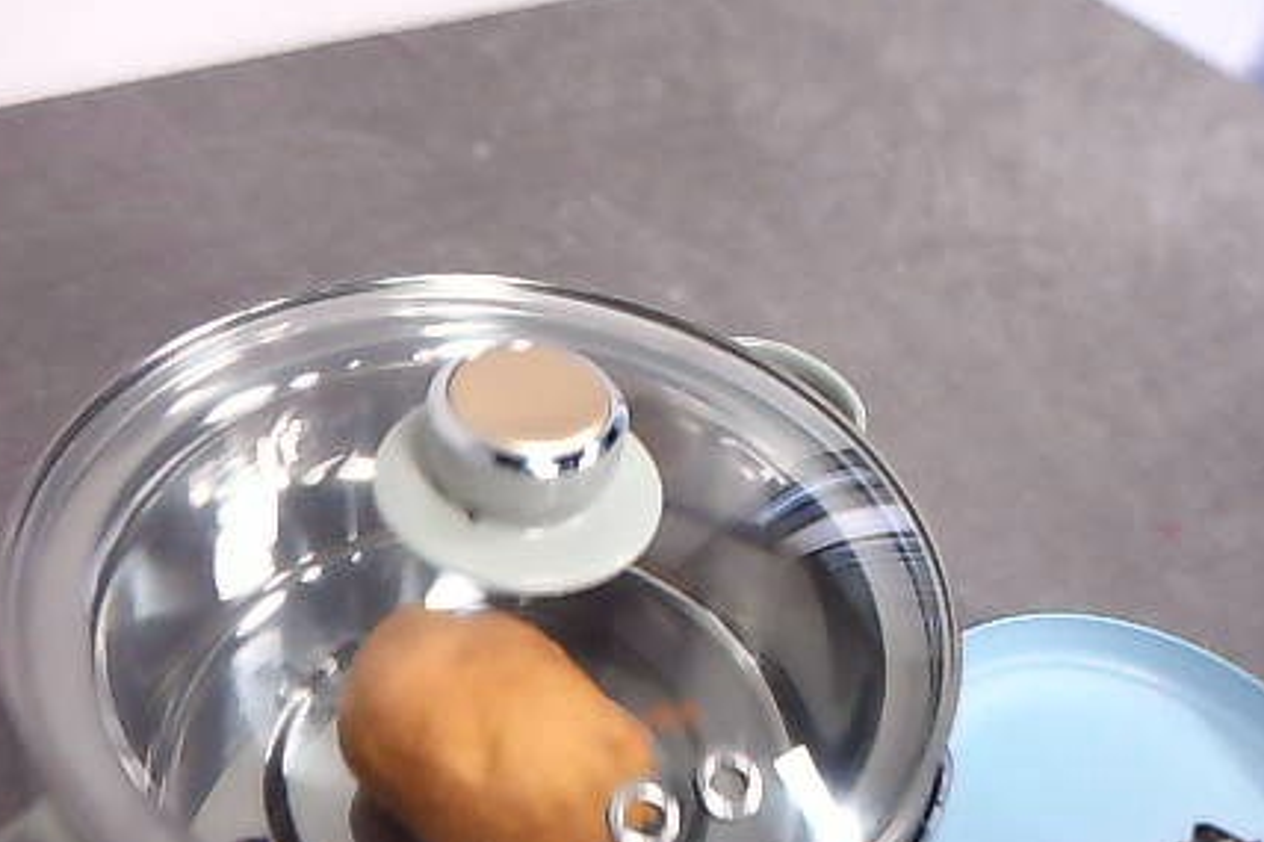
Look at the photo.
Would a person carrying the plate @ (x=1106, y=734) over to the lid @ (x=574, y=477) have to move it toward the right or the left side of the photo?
Left.
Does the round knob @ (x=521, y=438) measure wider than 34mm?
Yes.
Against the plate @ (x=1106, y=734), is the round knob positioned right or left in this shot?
Left.
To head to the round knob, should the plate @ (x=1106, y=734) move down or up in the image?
Up.
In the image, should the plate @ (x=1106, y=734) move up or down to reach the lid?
Up.
